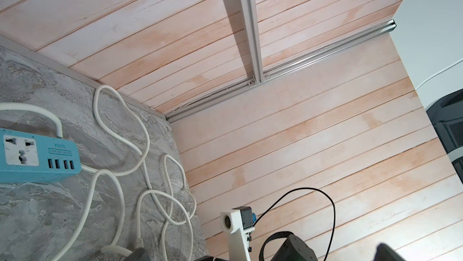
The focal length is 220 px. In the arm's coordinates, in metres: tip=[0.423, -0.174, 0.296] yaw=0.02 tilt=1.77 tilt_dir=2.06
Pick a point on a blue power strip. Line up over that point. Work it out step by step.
Blue power strip: pixel (27, 160)
Going straight down, the gripper lands: below the picture
Error right in the picture ≈ -0.136 m
Error up in the picture ≈ 0.165 m
Picture right, in the arm's axes = (cos(yaw), sin(yaw)) = (cos(0.02), sin(0.02)) = (1.000, 0.020)
Picture up, in the arm's axes = (-sin(yaw), cos(yaw)) = (-0.020, 1.000)
Move = error right × picture right + error up × picture up = -0.136 × (1.000, 0.020) + 0.165 × (-0.020, 1.000) = (-0.139, 0.162) m
New position = tip + move = (0.423, -0.174) + (-0.139, 0.162) = (0.284, -0.012) m
Distance to move = √((-0.139)² + 0.162²) = 0.213 m
Lined up to begin with (within 0.02 m)? 0.213 ≥ 0.02, so no
